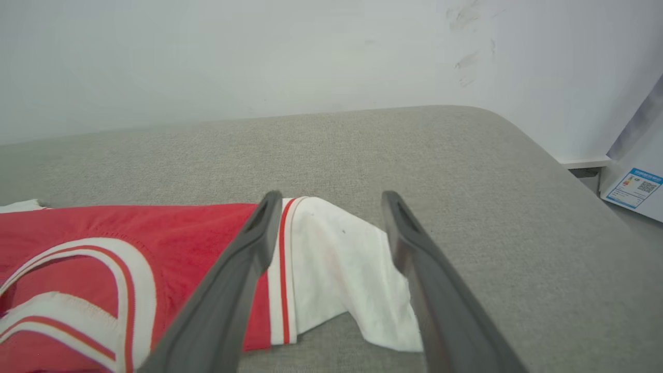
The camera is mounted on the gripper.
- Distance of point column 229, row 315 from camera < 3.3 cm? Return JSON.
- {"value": false}
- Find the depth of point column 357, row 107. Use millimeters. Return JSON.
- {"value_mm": 585}
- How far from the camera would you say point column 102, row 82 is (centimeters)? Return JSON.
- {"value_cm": 51.9}
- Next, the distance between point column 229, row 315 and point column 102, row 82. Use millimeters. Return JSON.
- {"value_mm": 695}
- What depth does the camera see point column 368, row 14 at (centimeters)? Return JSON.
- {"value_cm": 47.0}
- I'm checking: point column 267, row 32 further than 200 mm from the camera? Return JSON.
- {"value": true}
